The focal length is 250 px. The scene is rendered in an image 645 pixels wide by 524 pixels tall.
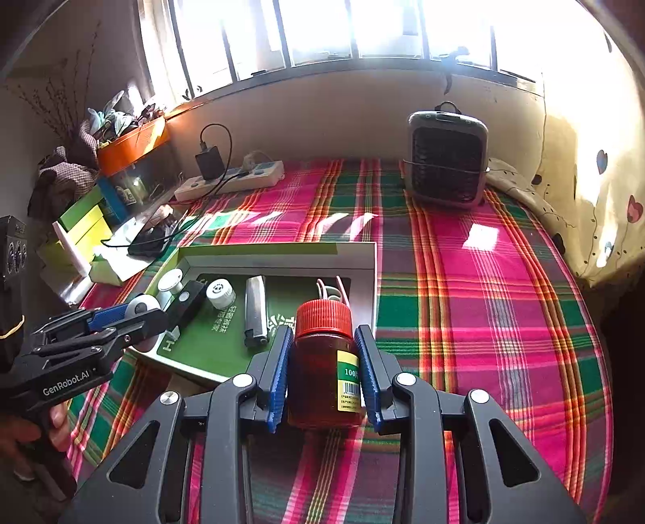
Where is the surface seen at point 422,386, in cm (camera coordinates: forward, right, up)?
(7.3, 3.5, -3.9)

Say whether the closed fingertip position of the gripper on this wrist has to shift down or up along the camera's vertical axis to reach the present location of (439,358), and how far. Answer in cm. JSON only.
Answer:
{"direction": "down", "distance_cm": 3.3}

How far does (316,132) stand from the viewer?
1.549ft

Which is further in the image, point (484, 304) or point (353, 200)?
point (353, 200)

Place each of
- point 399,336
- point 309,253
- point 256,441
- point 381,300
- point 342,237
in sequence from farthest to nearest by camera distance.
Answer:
point 342,237 → point 309,253 → point 381,300 → point 399,336 → point 256,441

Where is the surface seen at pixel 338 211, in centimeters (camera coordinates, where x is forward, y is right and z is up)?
(34.5, 2.4, 8.5)

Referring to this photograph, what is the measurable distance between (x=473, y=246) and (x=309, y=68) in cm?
44.4

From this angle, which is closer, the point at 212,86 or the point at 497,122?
the point at 497,122

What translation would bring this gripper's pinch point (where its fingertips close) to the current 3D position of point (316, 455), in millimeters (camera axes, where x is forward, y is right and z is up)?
(7, -4, -91)

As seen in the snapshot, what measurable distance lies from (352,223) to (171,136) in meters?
0.611

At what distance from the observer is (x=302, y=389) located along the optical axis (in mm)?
93

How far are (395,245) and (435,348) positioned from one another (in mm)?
134

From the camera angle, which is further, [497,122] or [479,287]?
[497,122]

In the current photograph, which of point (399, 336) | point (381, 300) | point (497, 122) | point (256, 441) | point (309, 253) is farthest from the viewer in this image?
point (497, 122)

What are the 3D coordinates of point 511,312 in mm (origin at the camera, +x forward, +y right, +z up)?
(186, 184, -40)

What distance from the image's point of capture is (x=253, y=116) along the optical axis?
0.473 metres

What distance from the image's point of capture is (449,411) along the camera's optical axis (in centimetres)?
6.4

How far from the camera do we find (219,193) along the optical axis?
0.466 m

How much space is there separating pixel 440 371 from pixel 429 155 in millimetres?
258

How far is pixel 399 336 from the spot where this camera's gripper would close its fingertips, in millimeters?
94

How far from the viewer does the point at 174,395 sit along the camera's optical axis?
6.6 centimetres

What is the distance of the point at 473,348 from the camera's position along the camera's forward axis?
17.2cm

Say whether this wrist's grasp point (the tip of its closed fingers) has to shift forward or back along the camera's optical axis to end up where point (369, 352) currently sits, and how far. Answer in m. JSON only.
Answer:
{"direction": "back", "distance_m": 0.034}

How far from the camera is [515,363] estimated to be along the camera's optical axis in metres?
0.150

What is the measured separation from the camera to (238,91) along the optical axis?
17.17 inches

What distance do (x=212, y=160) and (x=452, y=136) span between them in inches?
17.54
